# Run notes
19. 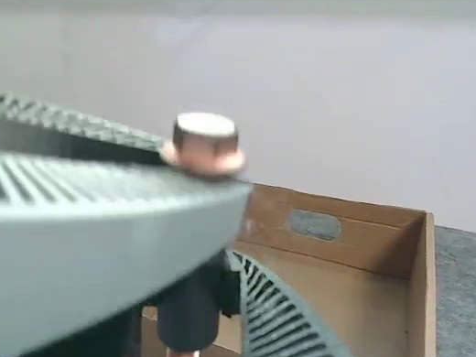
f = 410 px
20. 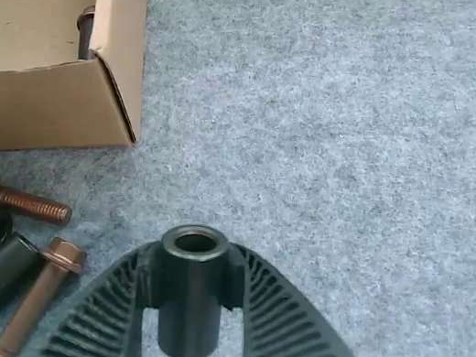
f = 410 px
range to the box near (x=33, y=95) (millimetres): 160
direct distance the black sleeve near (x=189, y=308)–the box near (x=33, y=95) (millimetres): 104
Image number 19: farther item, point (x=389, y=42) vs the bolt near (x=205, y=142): point (x=389, y=42)
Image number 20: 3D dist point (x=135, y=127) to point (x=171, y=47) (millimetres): 59
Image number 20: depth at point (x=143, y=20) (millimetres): 222
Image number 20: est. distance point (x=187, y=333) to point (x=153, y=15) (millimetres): 184
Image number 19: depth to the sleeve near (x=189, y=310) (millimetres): 111
